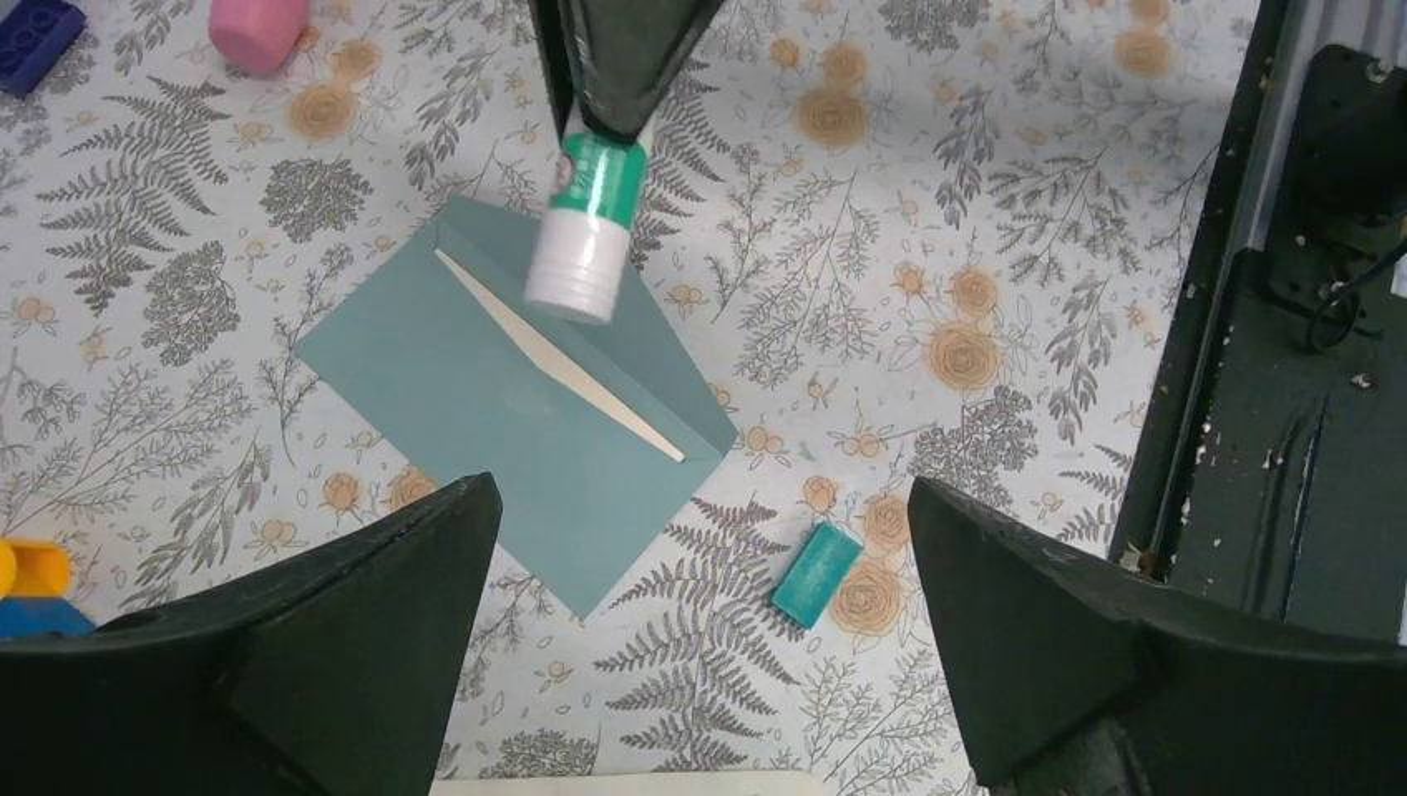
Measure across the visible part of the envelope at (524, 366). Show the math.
Actual size ≈ 21.9 cm
Endpoints: (400, 251), (679, 510)
Size in pixels = √((679 - 400)² + (510 - 251)²) = 381 px
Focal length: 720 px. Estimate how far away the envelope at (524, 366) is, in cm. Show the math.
Depth = focal length · actual size / size in pixels = 720 · 21.9 / 381 = 41.4 cm
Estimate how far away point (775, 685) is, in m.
0.355
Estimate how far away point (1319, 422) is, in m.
0.402
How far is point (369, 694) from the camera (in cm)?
9.5
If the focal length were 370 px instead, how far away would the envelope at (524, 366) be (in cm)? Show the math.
Depth = focal length · actual size / size in pixels = 370 · 21.9 / 381 = 21.3 cm
